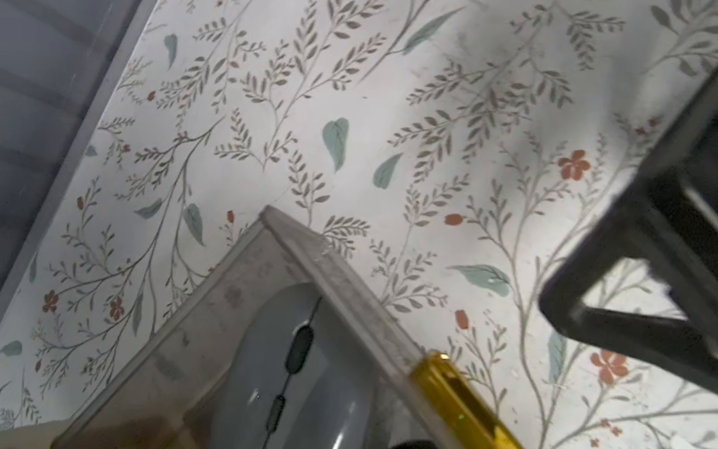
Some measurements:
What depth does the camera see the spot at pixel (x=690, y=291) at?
That's 129 millimeters.
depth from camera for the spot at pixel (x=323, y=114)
About 331 millimeters.
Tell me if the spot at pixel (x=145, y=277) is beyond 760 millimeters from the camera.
No
